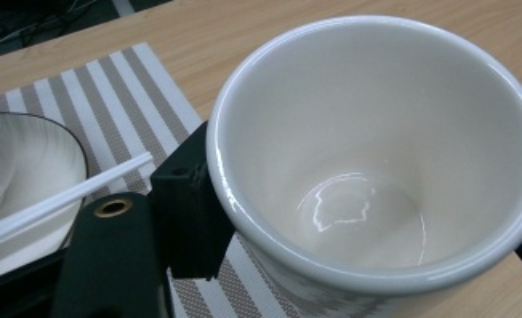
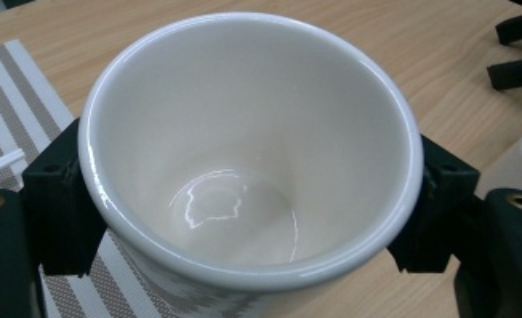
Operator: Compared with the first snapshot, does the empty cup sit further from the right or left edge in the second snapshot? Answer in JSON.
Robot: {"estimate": "right"}
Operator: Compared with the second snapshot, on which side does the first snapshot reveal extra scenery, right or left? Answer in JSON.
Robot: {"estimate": "left"}
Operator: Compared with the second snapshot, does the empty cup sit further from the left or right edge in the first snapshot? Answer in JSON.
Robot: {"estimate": "left"}
